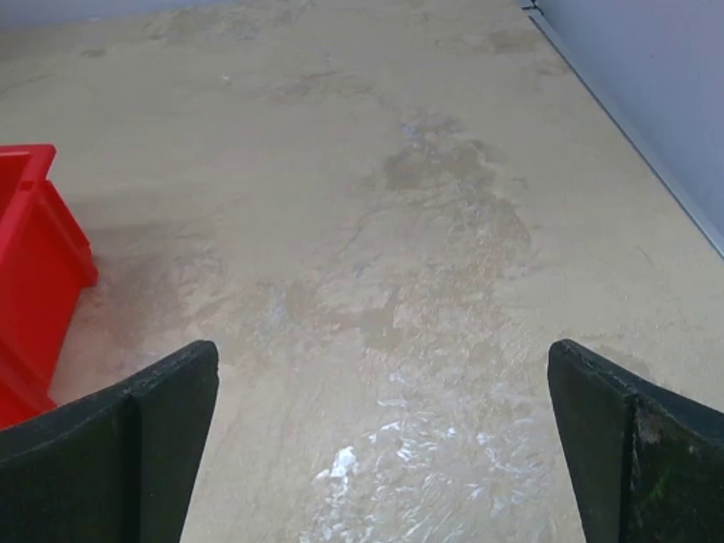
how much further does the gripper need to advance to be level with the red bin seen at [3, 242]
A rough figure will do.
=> Approximately 9 cm
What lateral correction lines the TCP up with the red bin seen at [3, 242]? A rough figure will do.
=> Left by 17 cm
